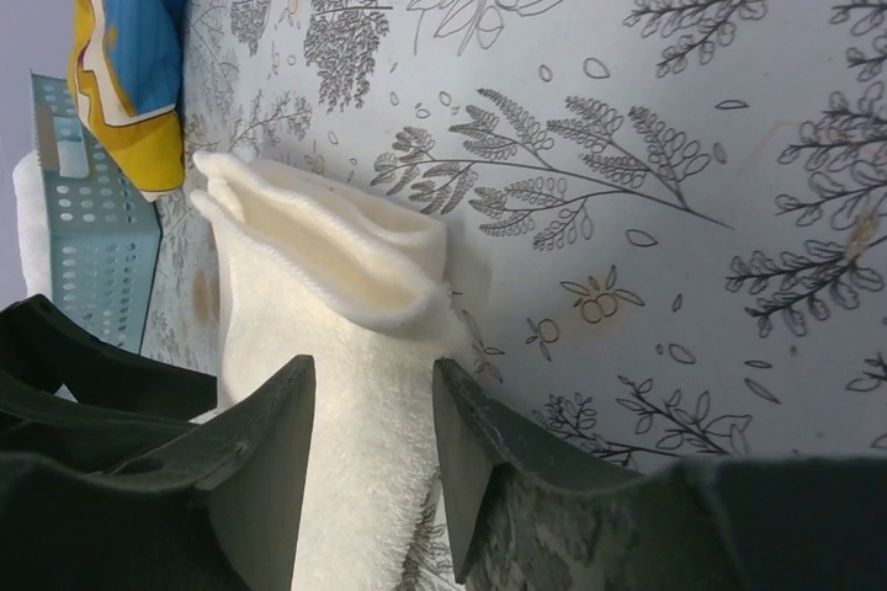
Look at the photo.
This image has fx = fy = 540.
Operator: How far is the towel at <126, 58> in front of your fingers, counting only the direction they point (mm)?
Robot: Approx. 252 mm.
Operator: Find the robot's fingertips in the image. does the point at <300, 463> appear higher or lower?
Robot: Lower.
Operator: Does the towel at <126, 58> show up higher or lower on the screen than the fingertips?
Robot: Higher.
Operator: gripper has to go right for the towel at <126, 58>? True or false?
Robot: False.
